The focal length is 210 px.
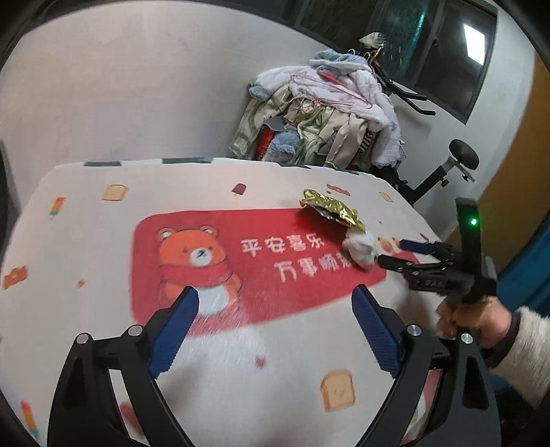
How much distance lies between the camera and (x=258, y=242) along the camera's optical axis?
0.962ft

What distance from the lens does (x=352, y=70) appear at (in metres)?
0.764

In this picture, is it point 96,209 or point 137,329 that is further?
point 96,209

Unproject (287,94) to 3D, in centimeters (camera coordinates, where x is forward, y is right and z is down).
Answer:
(84.3, 6.8, -62.6)

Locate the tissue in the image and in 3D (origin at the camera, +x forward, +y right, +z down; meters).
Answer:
(360,249), at (0.302, 0.132, 0.032)

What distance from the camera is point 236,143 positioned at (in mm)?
1081

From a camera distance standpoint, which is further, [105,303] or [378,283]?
[378,283]

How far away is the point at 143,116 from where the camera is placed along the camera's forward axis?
2.390 feet

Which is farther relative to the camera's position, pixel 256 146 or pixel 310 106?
pixel 256 146

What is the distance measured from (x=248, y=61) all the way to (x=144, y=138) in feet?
2.081

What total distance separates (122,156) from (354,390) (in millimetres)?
1153

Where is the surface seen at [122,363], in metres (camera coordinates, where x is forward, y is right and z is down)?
(0.050, -0.055, 0.049)

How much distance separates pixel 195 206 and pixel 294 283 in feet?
0.604

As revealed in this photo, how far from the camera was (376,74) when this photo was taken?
805 mm

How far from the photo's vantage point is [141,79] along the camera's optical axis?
597 millimetres

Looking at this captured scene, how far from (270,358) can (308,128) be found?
2.826 ft

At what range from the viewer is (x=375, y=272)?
1.039 ft

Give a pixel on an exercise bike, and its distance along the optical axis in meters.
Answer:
(447,168), 0.826 meters

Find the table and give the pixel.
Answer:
(86, 240)

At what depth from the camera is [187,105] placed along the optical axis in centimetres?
82.7
